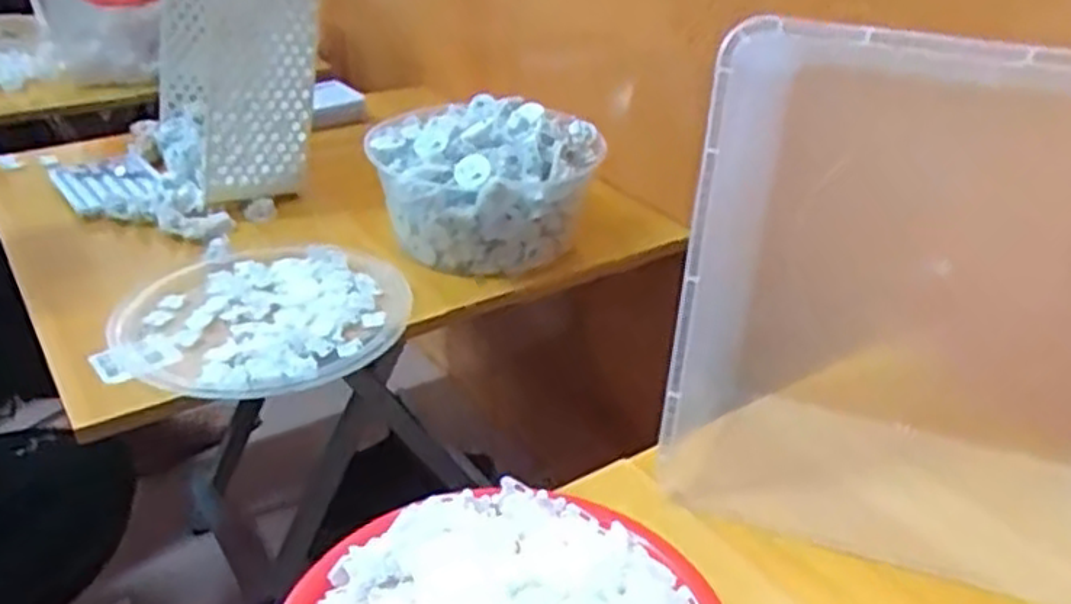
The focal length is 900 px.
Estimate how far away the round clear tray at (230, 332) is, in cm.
75.6
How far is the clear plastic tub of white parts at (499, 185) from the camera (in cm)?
88.7
